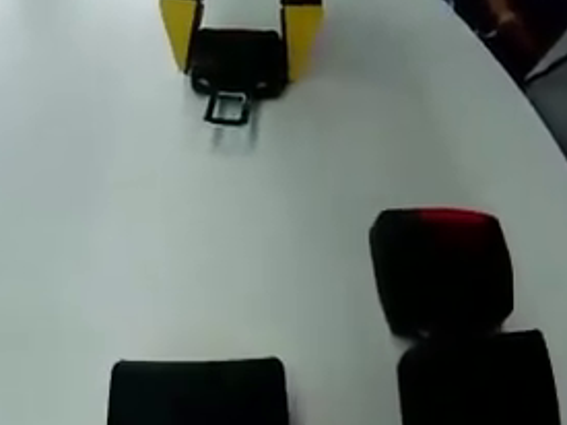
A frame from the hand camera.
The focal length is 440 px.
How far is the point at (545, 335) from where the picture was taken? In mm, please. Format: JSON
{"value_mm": 172}

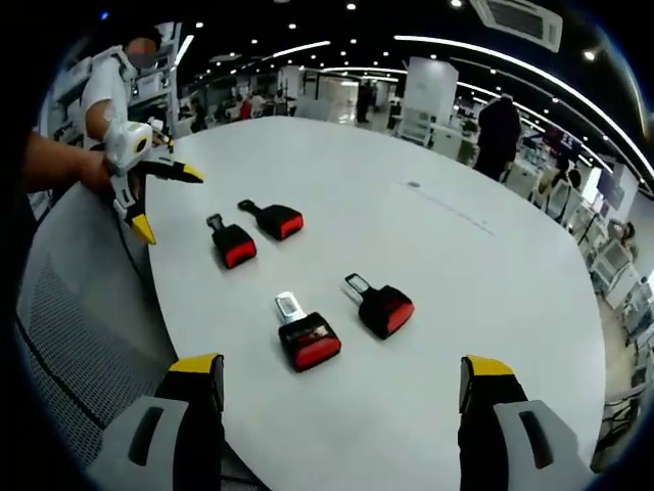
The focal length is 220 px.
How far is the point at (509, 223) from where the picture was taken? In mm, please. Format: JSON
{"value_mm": 477}

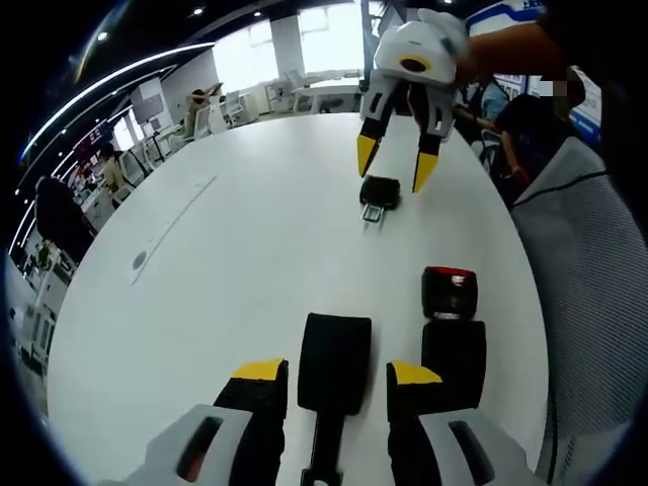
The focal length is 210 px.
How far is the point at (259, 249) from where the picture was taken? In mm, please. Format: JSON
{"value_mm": 249}

